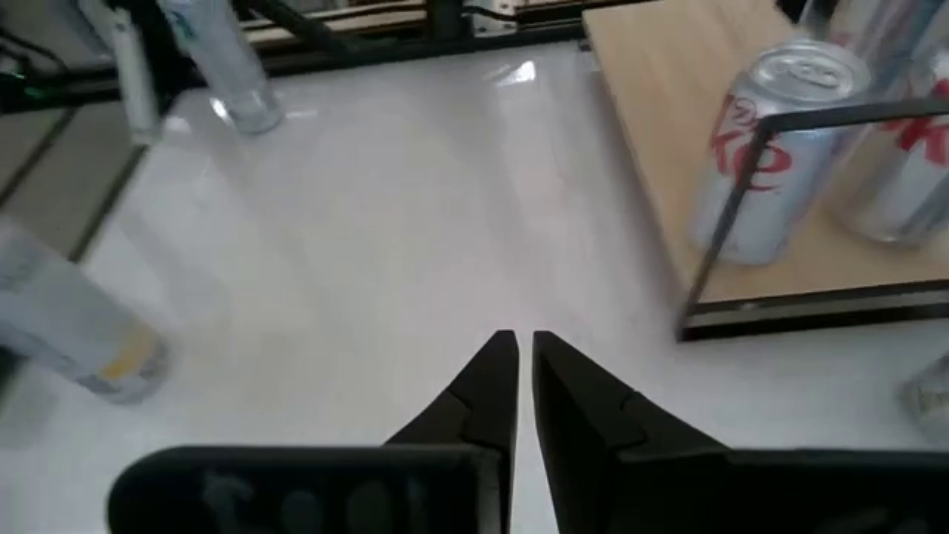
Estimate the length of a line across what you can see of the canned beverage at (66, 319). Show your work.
Physical size ≈ 5.8 cm
Edges: (37, 362), (91, 283)
Size in the image = √((91 − 37)² + (362 − 283)²) = 96 px
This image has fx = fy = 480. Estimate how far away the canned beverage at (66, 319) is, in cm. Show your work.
Depth = focal length × physical size / size in the image = 480 × 5.8 / 96 = 29.0 cm
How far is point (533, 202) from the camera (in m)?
0.440
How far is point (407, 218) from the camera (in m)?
0.444
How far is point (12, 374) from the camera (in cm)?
38.2
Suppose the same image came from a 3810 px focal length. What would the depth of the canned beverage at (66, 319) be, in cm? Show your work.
Depth = focal length × physical size / size in the image = 3810 × 5.8 / 96 = 230.2 cm
